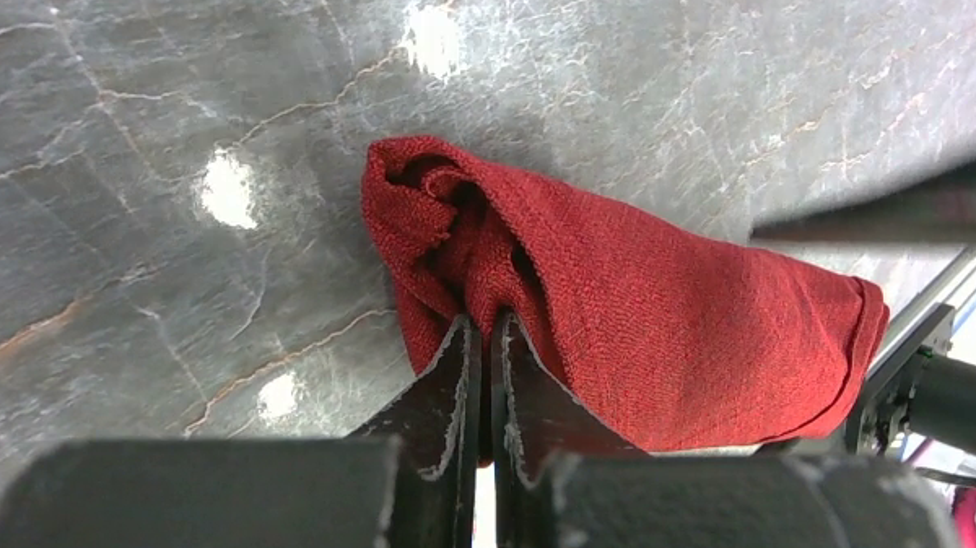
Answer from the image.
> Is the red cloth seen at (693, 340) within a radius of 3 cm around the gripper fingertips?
no
